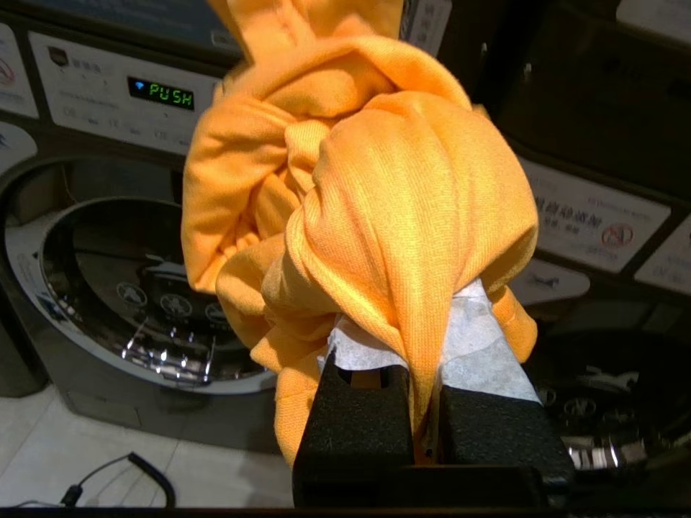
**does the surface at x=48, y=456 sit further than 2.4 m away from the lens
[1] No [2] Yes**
1

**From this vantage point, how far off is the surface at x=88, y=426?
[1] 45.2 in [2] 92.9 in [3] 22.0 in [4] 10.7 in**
1

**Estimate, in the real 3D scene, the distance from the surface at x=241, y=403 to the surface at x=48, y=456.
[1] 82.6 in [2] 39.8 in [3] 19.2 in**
3

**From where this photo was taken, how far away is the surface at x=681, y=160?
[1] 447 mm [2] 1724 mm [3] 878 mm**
1

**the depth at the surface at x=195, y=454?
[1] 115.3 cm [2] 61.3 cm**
1

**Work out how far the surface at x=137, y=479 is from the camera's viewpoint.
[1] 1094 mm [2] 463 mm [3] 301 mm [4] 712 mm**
1

